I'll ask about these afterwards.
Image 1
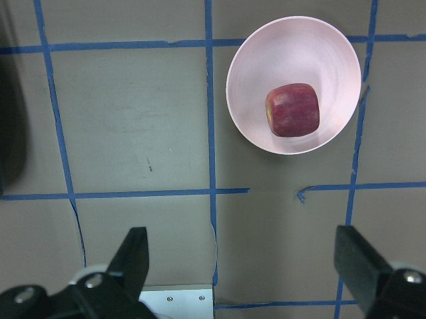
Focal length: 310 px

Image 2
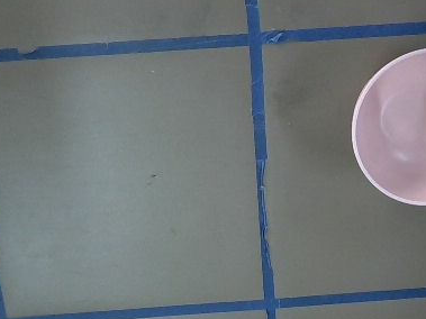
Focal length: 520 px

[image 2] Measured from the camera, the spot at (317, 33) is 41 cm away.
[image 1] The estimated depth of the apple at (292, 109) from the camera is 41 cm.
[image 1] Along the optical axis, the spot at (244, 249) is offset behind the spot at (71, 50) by 11 cm.
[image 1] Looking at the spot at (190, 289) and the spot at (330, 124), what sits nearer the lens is the spot at (330, 124).
